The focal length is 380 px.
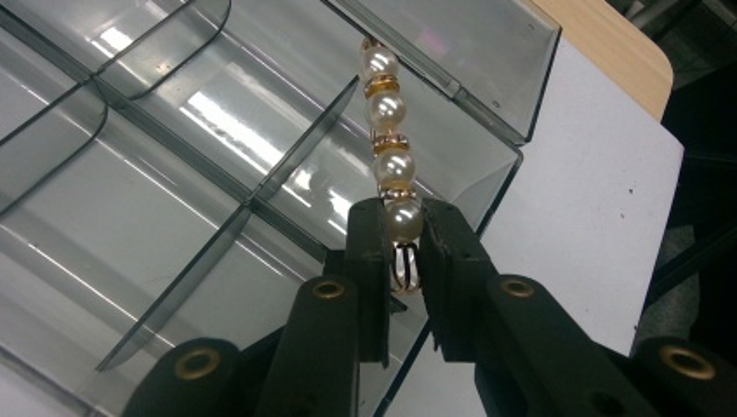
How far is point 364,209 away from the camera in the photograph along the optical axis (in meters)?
0.098

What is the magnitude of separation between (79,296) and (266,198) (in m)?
0.064

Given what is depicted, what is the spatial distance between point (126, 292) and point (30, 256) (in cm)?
3.0

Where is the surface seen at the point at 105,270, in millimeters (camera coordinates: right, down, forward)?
(-84, 20, 120)

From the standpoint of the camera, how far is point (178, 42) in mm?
143

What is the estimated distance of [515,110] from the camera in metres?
0.185

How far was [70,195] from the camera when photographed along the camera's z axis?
12.2 centimetres

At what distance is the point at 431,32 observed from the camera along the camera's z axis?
18.5 cm

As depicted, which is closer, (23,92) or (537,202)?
(23,92)

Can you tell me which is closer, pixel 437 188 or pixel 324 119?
pixel 324 119

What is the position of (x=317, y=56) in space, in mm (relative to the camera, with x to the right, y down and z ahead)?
(-21, -64, 158)

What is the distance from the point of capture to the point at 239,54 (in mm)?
151

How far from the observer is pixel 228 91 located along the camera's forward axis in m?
0.146

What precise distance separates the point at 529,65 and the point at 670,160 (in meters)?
0.100

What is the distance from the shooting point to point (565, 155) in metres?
0.190

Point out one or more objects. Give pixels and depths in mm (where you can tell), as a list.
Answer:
- hinged lid [452, 42]: 187 mm
- pearl strand [388, 143]

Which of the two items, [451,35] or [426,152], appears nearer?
[426,152]

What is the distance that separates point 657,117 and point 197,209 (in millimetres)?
290
